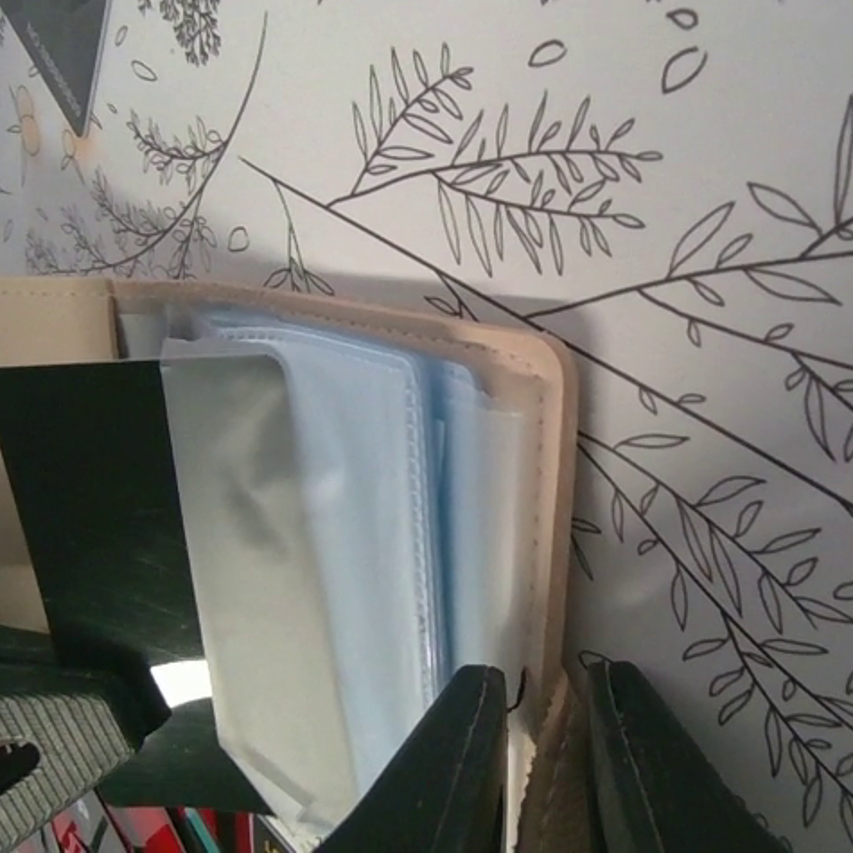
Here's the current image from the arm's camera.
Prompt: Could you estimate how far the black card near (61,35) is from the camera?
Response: About 15.5 centimetres

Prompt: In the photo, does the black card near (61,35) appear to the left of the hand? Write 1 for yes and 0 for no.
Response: 1

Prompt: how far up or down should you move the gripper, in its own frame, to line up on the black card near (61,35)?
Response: Up 7.7 centimetres

